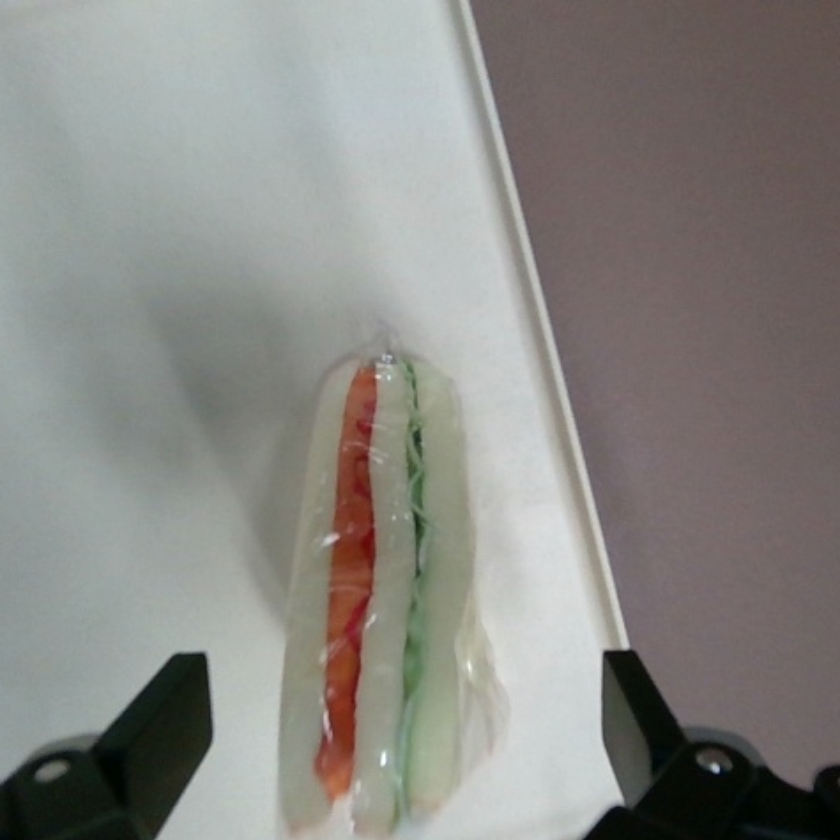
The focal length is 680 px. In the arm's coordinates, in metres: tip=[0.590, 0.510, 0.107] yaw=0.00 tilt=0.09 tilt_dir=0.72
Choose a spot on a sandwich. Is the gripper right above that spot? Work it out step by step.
Sandwich: at (377, 602)
Spot straight below the gripper: (412, 601)
Offset right in the image ≈ -0.009 m
Offset up in the image ≈ 0.001 m
Image right, in the arm's axes = (cos(yaw), sin(yaw)) = (cos(0.00), sin(0.00)) = (1.000, 0.000)
Image up, in the arm's axes = (-sin(yaw), cos(yaw)) = (0.000, 1.000)
Move = offset right · image right + offset up · image up = -0.009 · (1.000, 0.000) + 0.001 · (0.000, 1.000) = (-0.009, 0.001) m
New position = tip + move = (0.590, 0.510) + (-0.009, 0.001) = (0.581, 0.511) m
Length of the move = √((-0.009)² + 0.001²) = 0.009 m
Lined up (within 0.02 m)? 0.009 < 0.02, so yes
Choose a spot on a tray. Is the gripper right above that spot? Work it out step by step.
Tray: at (94, 354)
Spot straight below the gripper: (412, 601)
Offset right in the image ≈ -0.116 m
Offset up in the image ≈ 0.075 m
Image right, in the arm's axes = (cos(yaw), sin(yaw)) = (cos(0.00), sin(0.00)) = (1.000, 0.000)
Image up, in the arm's axes = (-sin(yaw), cos(yaw)) = (0.000, 1.000)
Move = offset right · image right + offset up · image up = -0.116 · (1.000, 0.000) + 0.075 · (0.000, 1.000) = (-0.116, 0.075) m
New position = tip + move = (0.590, 0.510) + (-0.116, 0.075) = (0.474, 0.585) m
Length of the move = √((-0.116)² + 0.075²) = 0.138 m
Lined up (within 0.02 m)? 0.138 ≥ 0.02, so no
